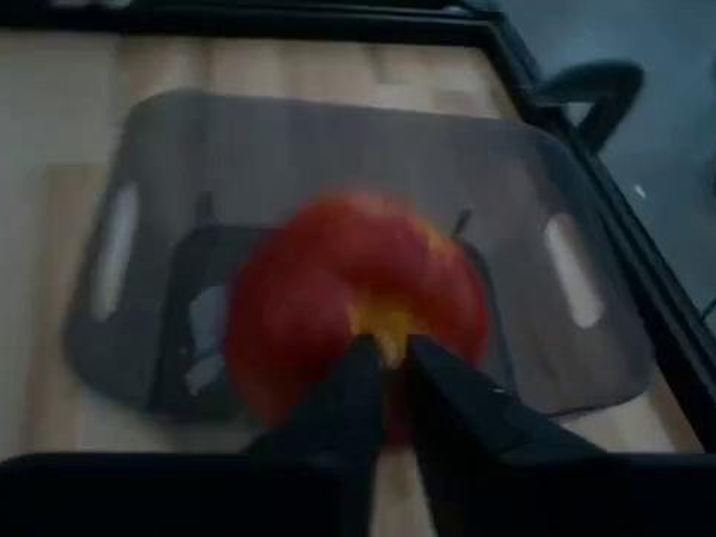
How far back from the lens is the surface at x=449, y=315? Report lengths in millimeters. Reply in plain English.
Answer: The distance between the lens and the surface at x=449, y=315 is 115 mm.
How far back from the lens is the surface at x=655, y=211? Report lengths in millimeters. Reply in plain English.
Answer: The distance between the lens and the surface at x=655, y=211 is 1685 mm.
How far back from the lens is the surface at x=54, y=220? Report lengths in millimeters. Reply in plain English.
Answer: The distance between the lens and the surface at x=54, y=220 is 258 mm.
